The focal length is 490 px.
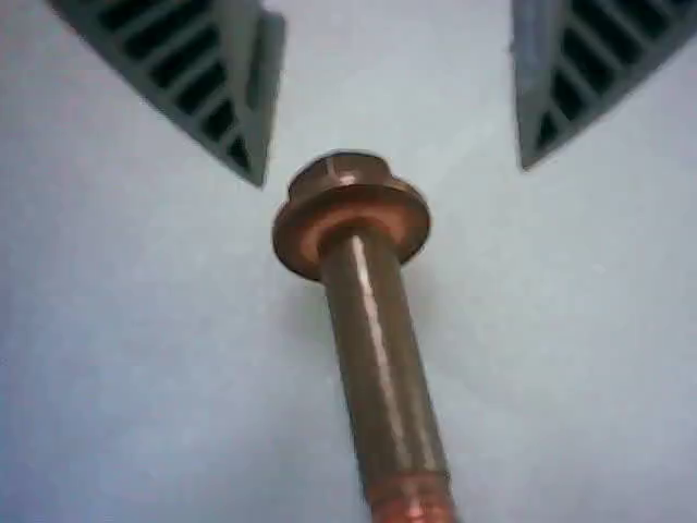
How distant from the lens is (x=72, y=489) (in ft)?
0.705

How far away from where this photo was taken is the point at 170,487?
0.217 meters

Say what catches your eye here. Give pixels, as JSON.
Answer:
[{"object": "bolt", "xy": [376, 328]}]

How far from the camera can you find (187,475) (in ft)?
0.713

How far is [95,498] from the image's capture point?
215 millimetres

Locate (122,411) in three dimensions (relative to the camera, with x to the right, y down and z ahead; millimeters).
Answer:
(-100, 73, 232)

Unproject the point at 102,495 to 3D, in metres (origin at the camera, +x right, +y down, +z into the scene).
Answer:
(-0.101, 0.104, 0.215)

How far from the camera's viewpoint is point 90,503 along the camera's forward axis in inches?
8.45

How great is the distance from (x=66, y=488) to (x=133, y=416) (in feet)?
0.125

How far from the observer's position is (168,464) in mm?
217

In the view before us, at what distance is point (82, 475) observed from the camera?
216 mm

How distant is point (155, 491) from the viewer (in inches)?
8.52
